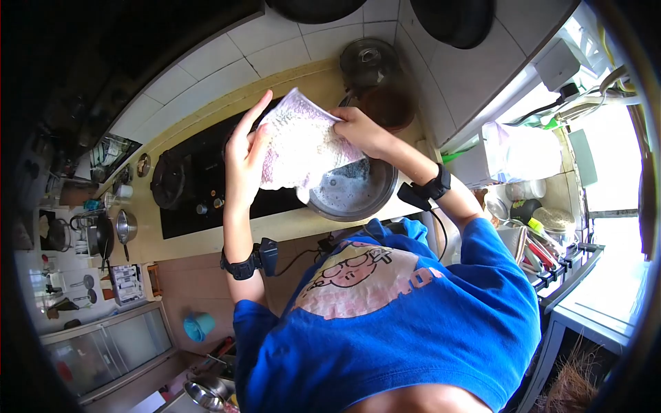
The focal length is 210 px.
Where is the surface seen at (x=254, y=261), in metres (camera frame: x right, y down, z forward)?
(-0.132, 0.089, 0.326)

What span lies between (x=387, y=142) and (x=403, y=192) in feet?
0.36

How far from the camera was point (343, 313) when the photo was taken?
233mm

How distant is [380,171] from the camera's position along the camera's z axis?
60.8cm

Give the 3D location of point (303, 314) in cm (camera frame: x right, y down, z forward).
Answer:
(-4.0, 13.8, 24.6)

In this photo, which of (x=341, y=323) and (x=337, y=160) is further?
(x=337, y=160)

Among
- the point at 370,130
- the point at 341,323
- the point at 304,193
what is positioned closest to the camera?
the point at 341,323

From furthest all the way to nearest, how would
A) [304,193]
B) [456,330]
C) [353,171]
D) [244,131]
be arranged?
[353,171] > [304,193] > [244,131] > [456,330]

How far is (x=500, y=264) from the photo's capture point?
0.20 meters

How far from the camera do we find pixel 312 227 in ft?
2.18

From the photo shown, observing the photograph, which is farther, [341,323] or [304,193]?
[304,193]

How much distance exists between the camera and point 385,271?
271 mm

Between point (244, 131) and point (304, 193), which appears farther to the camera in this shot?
point (304, 193)

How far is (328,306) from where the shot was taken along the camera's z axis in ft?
0.82

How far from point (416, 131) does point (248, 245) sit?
0.60 metres

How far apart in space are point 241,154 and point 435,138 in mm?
553

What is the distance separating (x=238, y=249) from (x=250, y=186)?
0.321ft

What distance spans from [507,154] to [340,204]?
462mm

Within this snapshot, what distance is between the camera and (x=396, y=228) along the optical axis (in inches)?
19.95

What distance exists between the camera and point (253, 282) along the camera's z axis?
1.106 feet

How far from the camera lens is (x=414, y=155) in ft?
1.01

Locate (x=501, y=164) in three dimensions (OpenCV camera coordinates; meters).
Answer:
(0.320, -0.082, 0.306)

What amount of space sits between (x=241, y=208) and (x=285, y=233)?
41.3cm
